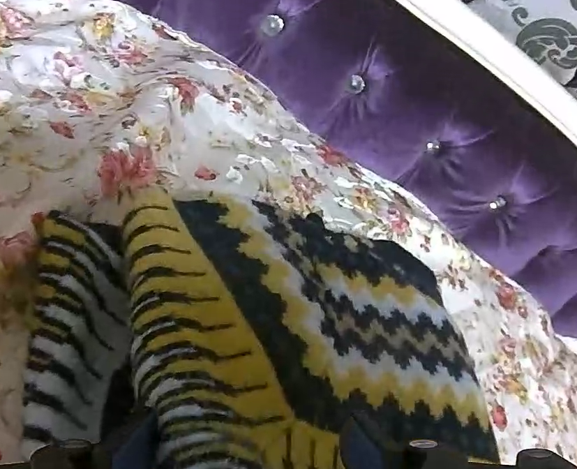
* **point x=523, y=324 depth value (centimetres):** 48.6
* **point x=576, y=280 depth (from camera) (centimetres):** 54.2
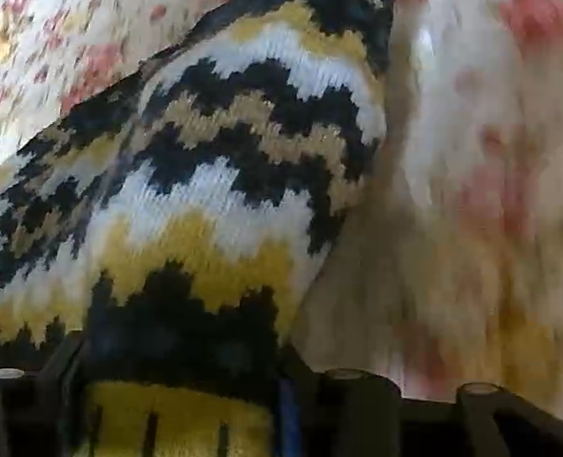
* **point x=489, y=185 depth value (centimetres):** 15.7
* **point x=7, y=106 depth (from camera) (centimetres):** 36.6
